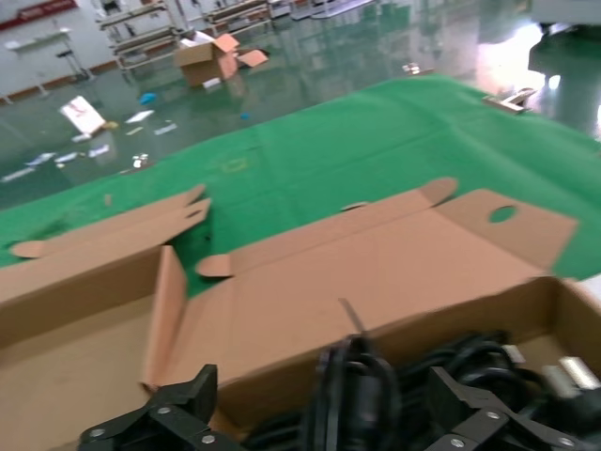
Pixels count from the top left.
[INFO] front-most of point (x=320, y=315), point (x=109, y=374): point (x=320, y=315)
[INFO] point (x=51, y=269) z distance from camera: 469 mm
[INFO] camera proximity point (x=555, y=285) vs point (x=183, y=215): point (x=555, y=285)
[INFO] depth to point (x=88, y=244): 538 mm
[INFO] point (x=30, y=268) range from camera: 507 mm
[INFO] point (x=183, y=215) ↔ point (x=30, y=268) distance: 227 mm
